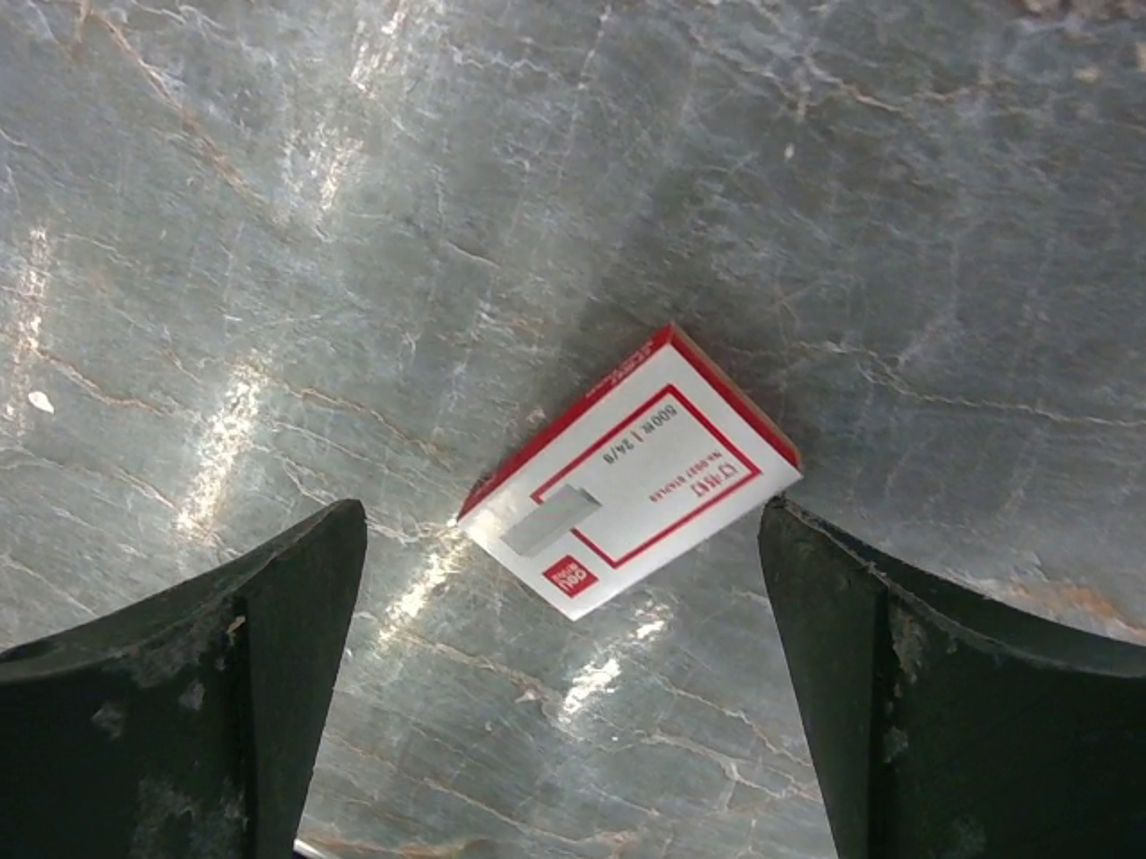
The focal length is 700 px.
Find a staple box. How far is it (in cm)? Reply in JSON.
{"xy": [629, 469], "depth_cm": 14.6}
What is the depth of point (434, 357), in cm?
15.4
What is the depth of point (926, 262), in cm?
12.4
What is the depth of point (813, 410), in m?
0.14
